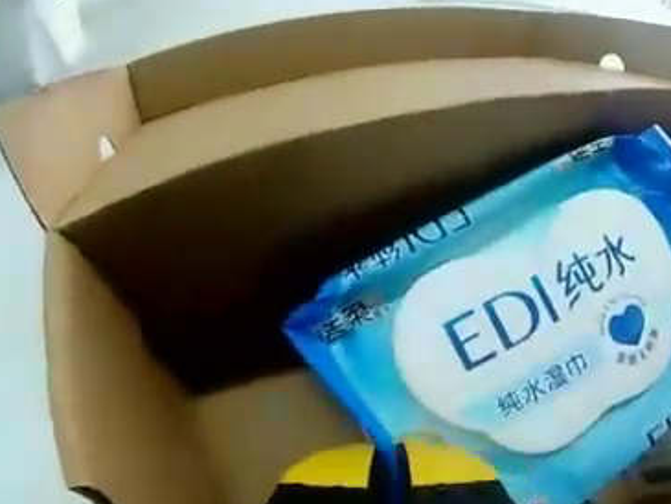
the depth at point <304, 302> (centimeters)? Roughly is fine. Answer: 14 centimeters
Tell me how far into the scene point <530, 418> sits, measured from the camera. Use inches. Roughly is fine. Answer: 4 inches
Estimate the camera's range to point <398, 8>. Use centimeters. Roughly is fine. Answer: 21 centimeters
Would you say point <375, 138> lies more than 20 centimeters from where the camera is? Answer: no
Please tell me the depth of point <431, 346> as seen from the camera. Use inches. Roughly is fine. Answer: 5 inches
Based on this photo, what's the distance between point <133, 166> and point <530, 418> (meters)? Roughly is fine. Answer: 0.15 meters
